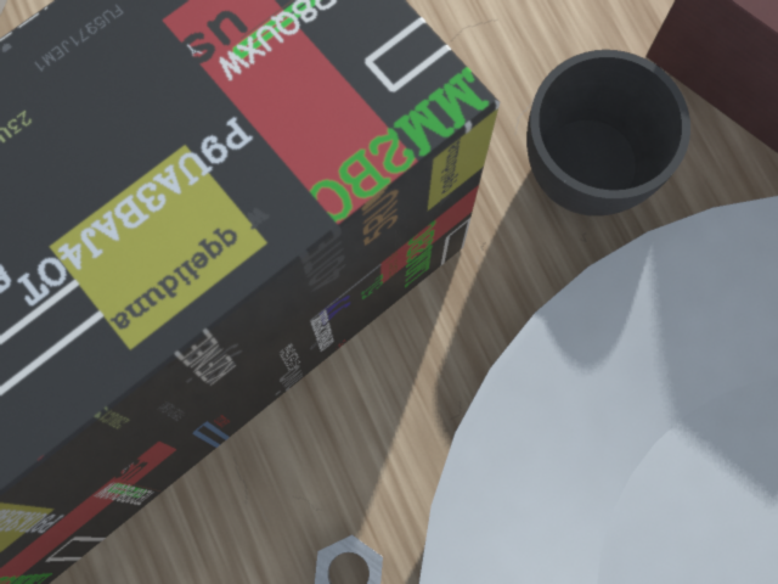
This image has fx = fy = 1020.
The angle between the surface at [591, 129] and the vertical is 90 deg.
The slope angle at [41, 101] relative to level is 0 deg.
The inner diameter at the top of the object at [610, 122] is 4.3 centimetres.
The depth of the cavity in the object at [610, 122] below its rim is 3.3 centimetres.
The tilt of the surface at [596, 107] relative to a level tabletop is 70 deg.
